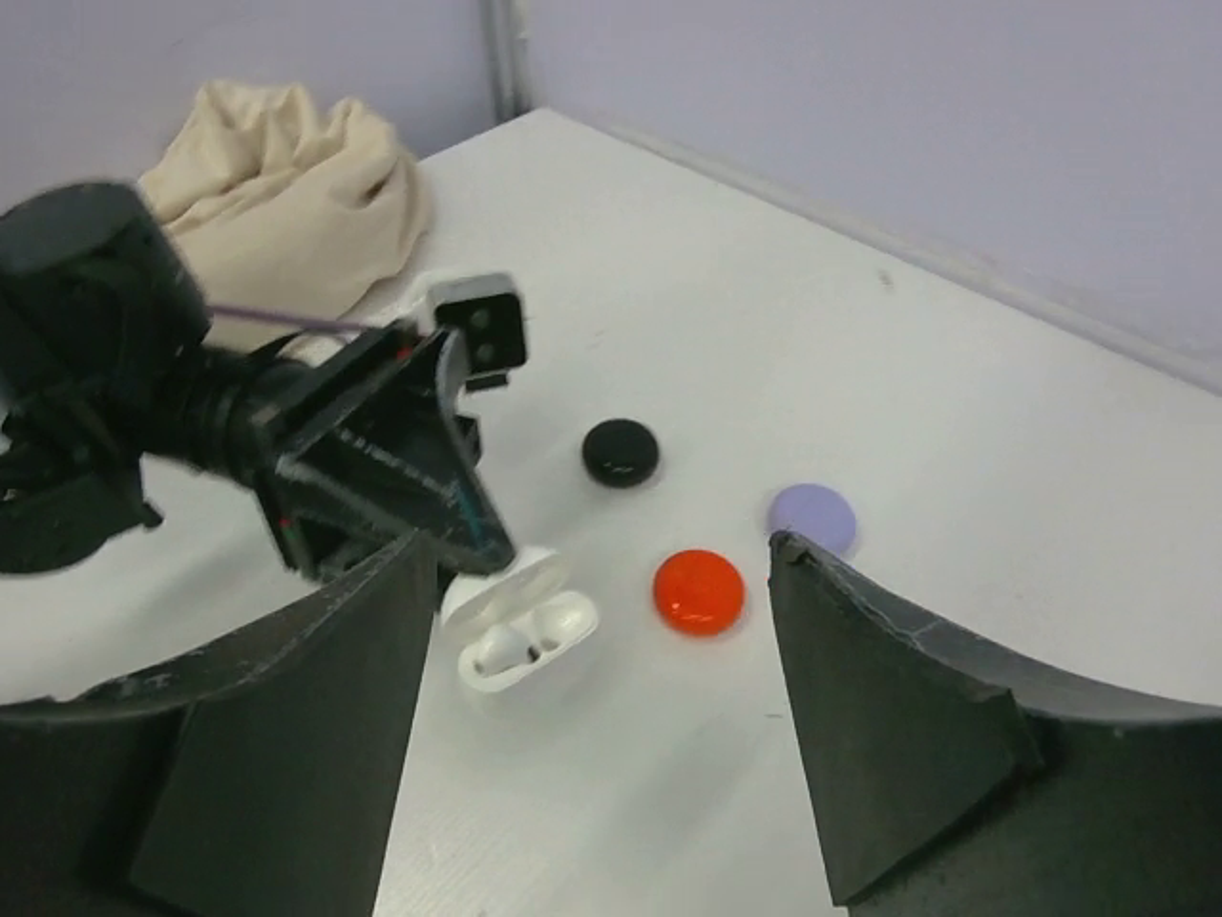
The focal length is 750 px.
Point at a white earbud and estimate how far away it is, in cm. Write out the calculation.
Location: (503, 650)
Edge pixels: (475, 656), (528, 639)
Apparent size = √((528 − 475)² + (656 − 639)²) = 56 px
Real size ≈ 1.7 cm
Depth = focal length × real size / apparent size = 750 × 1.7 / 56 = 22.8 cm
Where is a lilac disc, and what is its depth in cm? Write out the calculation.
Location: (808, 511)
Edge pixels: (774, 501), (855, 529)
Apparent size = √((855 − 774)² + (529 − 501)²) = 86 px
Real size ≈ 4.7 cm
Depth = focal length × real size / apparent size = 750 × 4.7 / 86 = 41.0 cm
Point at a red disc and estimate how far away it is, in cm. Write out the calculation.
Location: (697, 583)
Edge pixels: (653, 593), (743, 593)
Apparent size = 743 − 653 = 90 px
Real size ≈ 4.7 cm
Depth = focal length × real size / apparent size = 750 × 4.7 / 90 = 39.2 cm
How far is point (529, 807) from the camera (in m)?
0.336
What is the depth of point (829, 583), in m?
0.112
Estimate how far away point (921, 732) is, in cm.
7.9
